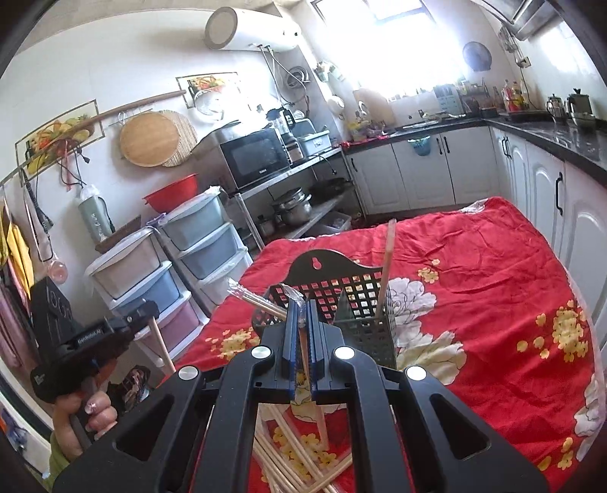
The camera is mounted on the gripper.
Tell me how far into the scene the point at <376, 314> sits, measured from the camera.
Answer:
around 22.8 centimeters
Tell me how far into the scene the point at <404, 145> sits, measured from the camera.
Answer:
around 153.1 centimeters
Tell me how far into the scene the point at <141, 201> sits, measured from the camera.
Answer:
around 102.3 centimeters
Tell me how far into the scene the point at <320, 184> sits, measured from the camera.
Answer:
around 196.6 centimeters
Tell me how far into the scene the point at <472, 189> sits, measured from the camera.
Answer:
around 140.0 centimeters
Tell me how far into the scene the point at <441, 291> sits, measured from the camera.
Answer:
around 33.1 centimeters
